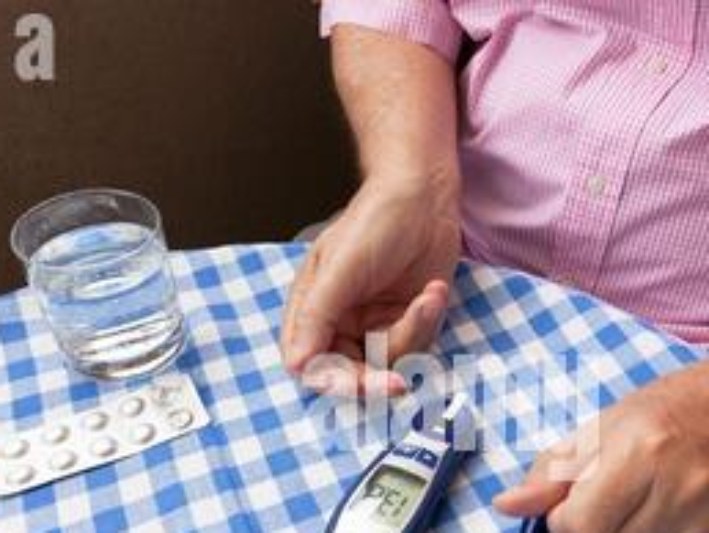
<question>Tell me if the blister pack of pill is nearer to the camera than 33 cm.</question>
<answer>no</answer>
<question>Tell me if the spot at pixel x=696, y=45 is nearer to the camera than 40 cm.</question>
<answer>no</answer>
<question>Tell me if the spot at pixel x=630, y=237 is nearer to the camera than 200 cm.</question>
<answer>yes</answer>
<question>Tell me if the glass of water is nearer to the camera than 30 cm.</question>
<answer>no</answer>
<question>Tell me if the spot at pixel x=37, y=427 is nearer to the camera than 41 cm.</question>
<answer>no</answer>
<question>Tell me if the spot at pixel x=163, y=517 is nearer to the camera than 70 cm.</question>
<answer>yes</answer>
